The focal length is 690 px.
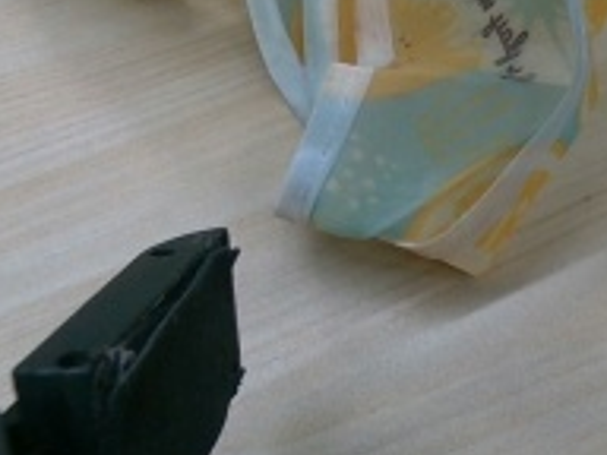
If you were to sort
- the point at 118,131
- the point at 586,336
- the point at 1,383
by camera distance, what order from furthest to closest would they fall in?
the point at 118,131, the point at 1,383, the point at 586,336

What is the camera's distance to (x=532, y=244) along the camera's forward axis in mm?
132

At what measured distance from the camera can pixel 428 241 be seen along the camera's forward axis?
12.7 cm

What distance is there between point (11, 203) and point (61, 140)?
17 mm

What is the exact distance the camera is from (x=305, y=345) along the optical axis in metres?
0.133

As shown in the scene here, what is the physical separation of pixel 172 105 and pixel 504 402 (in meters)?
0.098

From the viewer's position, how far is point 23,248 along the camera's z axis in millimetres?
155

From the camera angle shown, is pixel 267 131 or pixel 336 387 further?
pixel 267 131

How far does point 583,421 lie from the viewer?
0.116m

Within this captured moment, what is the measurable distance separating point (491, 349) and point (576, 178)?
1.62 inches

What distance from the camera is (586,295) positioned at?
0.412 feet

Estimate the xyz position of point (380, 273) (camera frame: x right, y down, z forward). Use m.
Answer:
(0.016, 0.009, 0.136)

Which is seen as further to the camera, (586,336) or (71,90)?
(71,90)

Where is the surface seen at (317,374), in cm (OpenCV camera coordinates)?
(0.3, 2.7, 13.0)

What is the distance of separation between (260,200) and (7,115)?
0.213 ft

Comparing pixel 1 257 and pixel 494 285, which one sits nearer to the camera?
pixel 494 285

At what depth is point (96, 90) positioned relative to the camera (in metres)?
0.170

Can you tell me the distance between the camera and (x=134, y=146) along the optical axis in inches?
6.32

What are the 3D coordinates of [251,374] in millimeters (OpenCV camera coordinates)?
(-9, 28, 133)

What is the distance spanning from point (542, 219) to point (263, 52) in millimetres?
75

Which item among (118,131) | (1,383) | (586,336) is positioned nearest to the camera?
(586,336)

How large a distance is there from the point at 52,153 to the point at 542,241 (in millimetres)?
108

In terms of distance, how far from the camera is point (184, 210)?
0.496 ft
